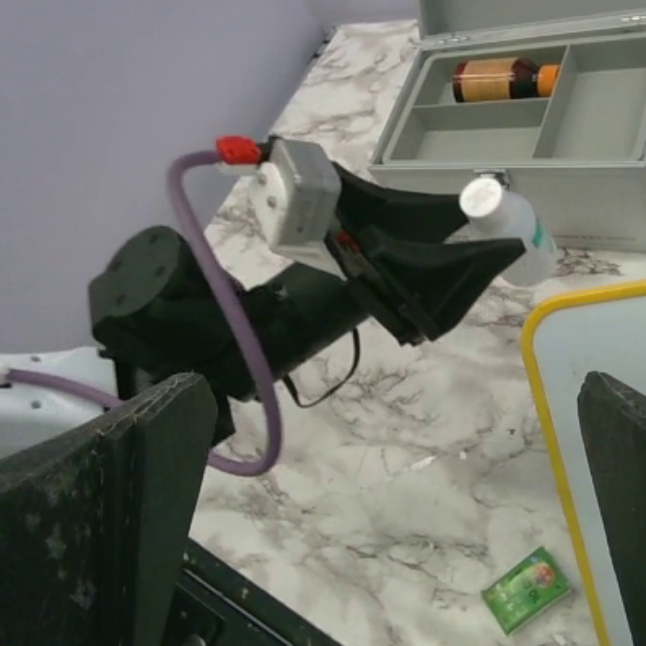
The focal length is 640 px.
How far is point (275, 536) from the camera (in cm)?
58.0
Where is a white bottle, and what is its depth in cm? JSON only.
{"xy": [497, 212], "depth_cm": 39.8}
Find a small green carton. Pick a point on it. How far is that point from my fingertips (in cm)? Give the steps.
Where the fingertips would meet: pixel (391, 391), depth: about 14.9 cm
Small green carton: pixel (536, 583), depth: about 45.0 cm
Forward = object depth - fingertip depth = 45.0 - 14.9 = 30.1 cm
Right of the fingertips: about 9.0 cm
Down from the fingertips: about 17.6 cm
Total distance = sqrt(forward^2 + right^2 + down^2) = sqrt(30.1^2 + 9.0^2 + 17.6^2) = 36.0 cm
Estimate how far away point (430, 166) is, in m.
0.554
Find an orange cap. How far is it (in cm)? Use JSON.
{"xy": [550, 70], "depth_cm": 55.6}
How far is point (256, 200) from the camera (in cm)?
32.9
